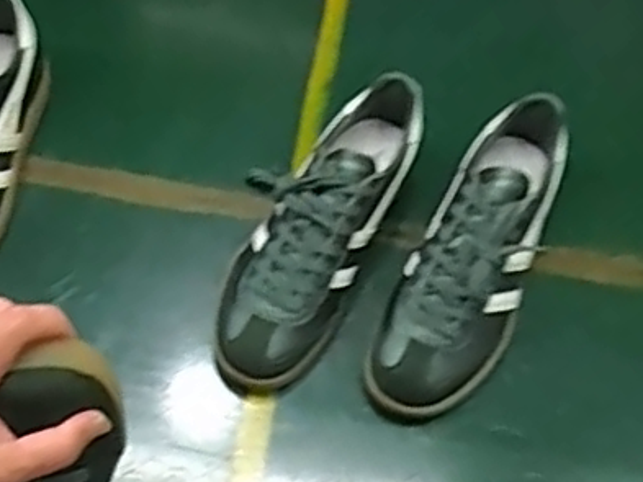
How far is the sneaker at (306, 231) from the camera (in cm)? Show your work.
Edge pixels: (395, 71), (248, 393)
Real size across the line of sight ≈ 28.7 cm
Apparent size = √((395 − 248)² + (393 − 71)²) = 354 px
Focal length ≈ 930 px
Depth = focal length × real size / apparent size = 930 × 28.7 / 354 = 75.4 cm
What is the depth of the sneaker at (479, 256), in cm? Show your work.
Edge pixels: (541, 92), (410, 420)
Real size across the line of sight ≈ 28.1 cm
Apparent size = √((541 − 410)² + (420 − 92)²) = 353 px
Depth = focal length × real size / apparent size = 930 × 28.1 / 353 = 74.0 cm
